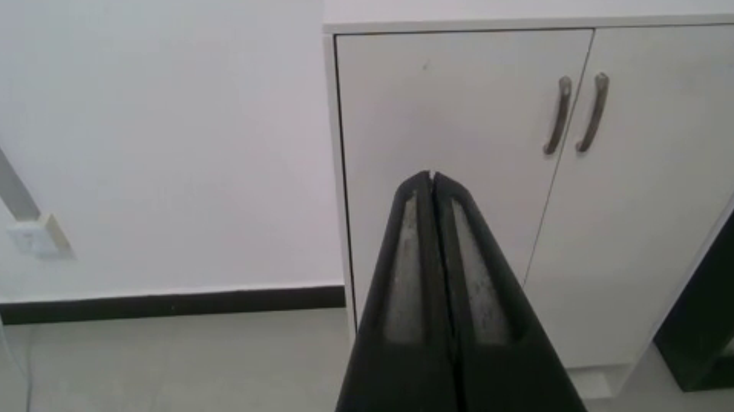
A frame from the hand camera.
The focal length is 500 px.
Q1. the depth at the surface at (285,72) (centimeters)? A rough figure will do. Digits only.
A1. 80

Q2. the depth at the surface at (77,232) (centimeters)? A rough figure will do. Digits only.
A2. 101

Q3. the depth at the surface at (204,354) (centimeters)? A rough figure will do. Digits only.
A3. 111

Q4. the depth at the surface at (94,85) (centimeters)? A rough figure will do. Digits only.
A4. 81

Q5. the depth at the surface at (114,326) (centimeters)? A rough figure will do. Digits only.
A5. 117

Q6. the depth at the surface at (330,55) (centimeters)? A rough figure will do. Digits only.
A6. 46

